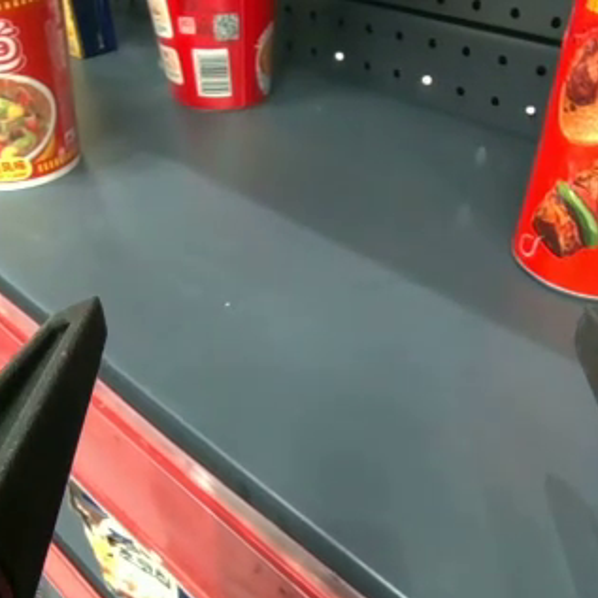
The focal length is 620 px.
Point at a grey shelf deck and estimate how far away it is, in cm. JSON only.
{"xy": [338, 349], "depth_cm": 22.4}
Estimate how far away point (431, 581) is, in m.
0.165
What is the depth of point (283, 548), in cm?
17.5
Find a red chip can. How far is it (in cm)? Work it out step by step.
Position in the image: (214, 31)
Opposite edges: (161, 54), (272, 54)
Size in the image = 272 - 161 = 111 px
True size ≈ 6.7 cm
Depth = focal length · true size / size in the image = 620 · 6.7 / 111 = 37.4 cm
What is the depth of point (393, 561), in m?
0.169
